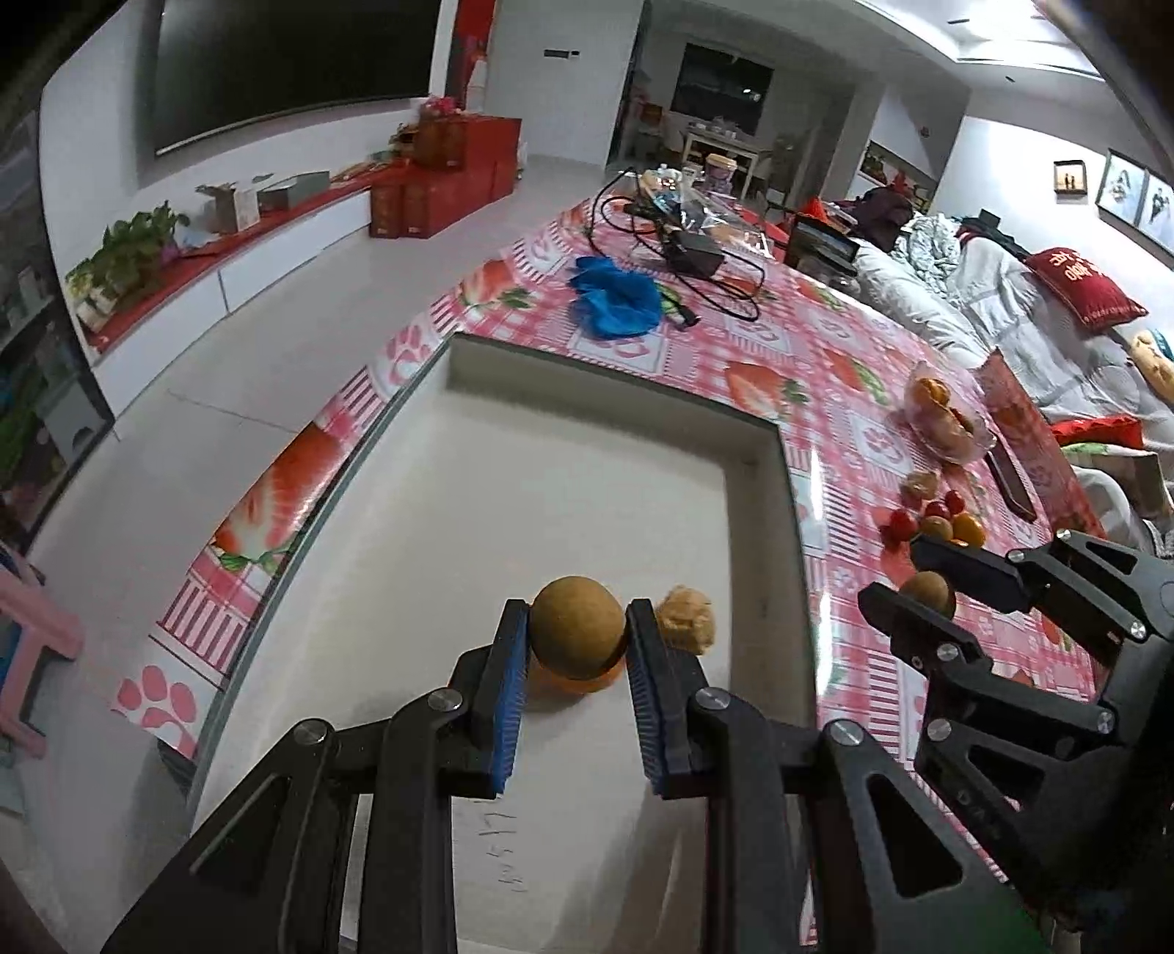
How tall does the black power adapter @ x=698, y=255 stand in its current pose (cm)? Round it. 4 centimetres
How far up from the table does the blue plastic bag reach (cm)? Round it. 3 centimetres
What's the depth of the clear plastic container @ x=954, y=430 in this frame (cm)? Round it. 31 centimetres
